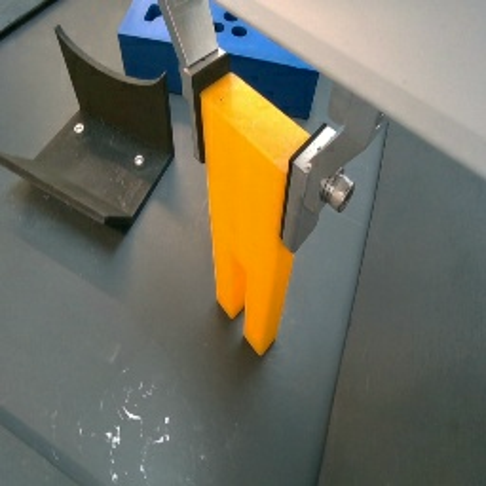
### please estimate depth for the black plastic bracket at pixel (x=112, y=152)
30.8 centimeters

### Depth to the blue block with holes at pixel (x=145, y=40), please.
32.8 centimeters

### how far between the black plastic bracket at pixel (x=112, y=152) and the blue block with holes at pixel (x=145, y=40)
10.4 centimeters

